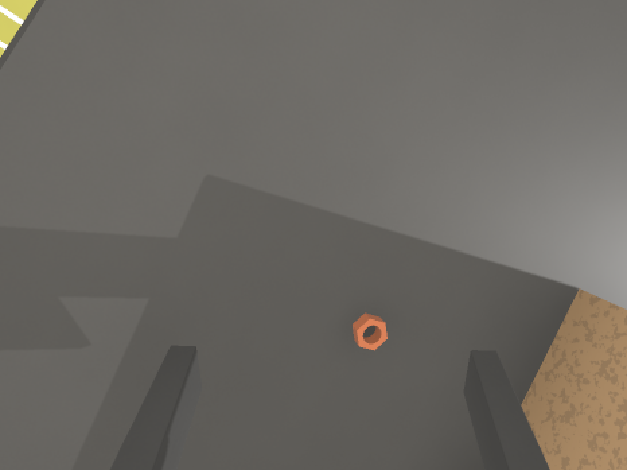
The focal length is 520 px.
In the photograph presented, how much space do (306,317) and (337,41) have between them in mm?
84

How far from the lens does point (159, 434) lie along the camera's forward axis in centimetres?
11.2

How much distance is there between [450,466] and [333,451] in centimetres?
4.6

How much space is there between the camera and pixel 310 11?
14.3 cm

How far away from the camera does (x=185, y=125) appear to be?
0.142 m

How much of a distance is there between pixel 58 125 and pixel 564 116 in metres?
0.154

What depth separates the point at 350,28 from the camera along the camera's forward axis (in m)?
0.146

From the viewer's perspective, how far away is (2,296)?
142 millimetres

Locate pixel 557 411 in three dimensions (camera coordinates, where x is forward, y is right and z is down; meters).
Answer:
(0.175, 0.083, 0.060)

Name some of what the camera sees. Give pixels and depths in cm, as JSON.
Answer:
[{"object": "nut", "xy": [376, 337], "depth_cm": 16.8}]

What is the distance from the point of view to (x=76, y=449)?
6.15 inches

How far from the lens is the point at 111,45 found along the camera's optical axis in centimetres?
13.4

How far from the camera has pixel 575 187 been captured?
0.577 ft

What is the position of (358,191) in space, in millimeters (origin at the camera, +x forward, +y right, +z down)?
(158, 14, -13)

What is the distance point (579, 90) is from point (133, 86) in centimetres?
14.0
